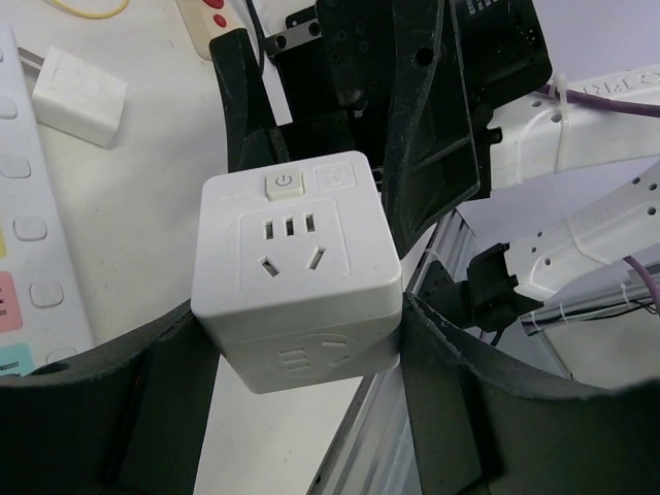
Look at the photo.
If a sideways scanning beam hits the long white power strip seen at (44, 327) after the white plug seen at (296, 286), is it travelling toward the right or left?

left

Suppose wrapping paper unrolled sideways across the frame reached the long white power strip first and the white plug second. Which edge, right or left, did it start at?

left

In a depth visualization where nearer surfaces are drawn brighter, which would appear darker, the long white power strip or the white plug?

the long white power strip

In a depth image where larger numbers mean farther from the camera, which would have the larger value, the white plug or the long white power strip?

the long white power strip

